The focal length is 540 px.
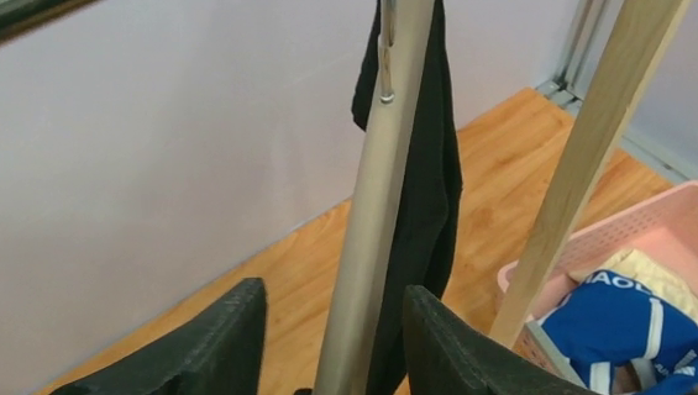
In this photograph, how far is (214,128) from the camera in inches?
20.48

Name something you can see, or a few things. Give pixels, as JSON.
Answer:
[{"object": "black underwear", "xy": [429, 170]}]

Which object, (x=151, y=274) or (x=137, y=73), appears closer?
(x=137, y=73)

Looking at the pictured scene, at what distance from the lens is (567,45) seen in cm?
86.4

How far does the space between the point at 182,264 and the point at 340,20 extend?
326mm

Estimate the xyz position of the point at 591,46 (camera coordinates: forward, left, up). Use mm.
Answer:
(850, -375, 234)

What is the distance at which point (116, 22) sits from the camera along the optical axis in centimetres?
39.8

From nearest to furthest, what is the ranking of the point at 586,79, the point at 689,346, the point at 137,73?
1. the point at 137,73
2. the point at 689,346
3. the point at 586,79

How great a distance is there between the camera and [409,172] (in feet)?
0.518

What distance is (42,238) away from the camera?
0.473 m

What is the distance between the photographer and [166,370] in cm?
8.2

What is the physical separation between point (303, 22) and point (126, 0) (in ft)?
0.551

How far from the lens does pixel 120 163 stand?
476 millimetres

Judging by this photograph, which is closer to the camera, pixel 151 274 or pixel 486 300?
pixel 151 274

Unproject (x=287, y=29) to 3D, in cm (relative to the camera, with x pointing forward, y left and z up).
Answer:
(50.1, 5.8, 15.6)

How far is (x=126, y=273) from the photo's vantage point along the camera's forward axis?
56.9 cm

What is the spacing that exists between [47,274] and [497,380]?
1.730 feet

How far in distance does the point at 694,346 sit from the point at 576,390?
1.713ft
